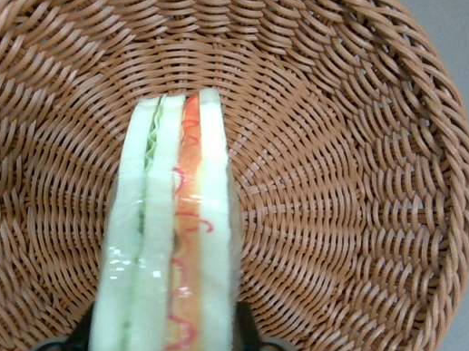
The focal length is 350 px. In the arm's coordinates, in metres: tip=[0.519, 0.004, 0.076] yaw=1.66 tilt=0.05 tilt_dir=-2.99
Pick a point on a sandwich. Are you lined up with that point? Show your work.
Sandwich: at (170, 263)
Spot straight below the gripper: (173, 316)
Error right in the picture ≈ 0.002 m
Error up in the picture ≈ 0.035 m
Picture right, in the arm's axes = (cos(yaw), sin(yaw)) = (cos(1.66), sin(1.66)) = (-0.089, 0.996)
Picture up, in the arm's axes = (-sin(yaw), cos(yaw)) = (-0.996, -0.089)
Move = error right × picture right + error up × picture up = 0.002 × (-0.089, 0.996) + 0.035 × (-0.996, -0.089) = (-0.035, -0.001) m
New position = tip + move = (0.519, 0.004) + (-0.035, -0.001) = (0.484, 0.003) m
Distance to move = √((-0.035)² + (-0.001)²) = 0.035 m
Lined up (within 0.02 m)? 0.035 ≥ 0.02, so no
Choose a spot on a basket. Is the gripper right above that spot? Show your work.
Basket: at (360, 209)
Spot straight below the gripper: (173, 316)
Error right in the picture ≈ 0.116 m
Error up in the picture ≈ 0.041 m
Picture right, in the arm's axes = (cos(yaw), sin(yaw)) = (cos(1.66), sin(1.66)) = (-0.089, 0.996)
Picture up, in the arm's axes = (-sin(yaw), cos(yaw)) = (-0.996, -0.089)
Move = error right × picture right + error up × picture up = 0.116 × (-0.089, 0.996) + 0.041 × (-0.996, -0.089) = (-0.051, 0.112) m
New position = tip + move = (0.519, 0.004) + (-0.051, 0.112) = (0.468, 0.116) m
Distance to move = √((-0.051)² + 0.112²) = 0.123 m
Lined up (within 0.02 m)? 0.123 ≥ 0.02, so no
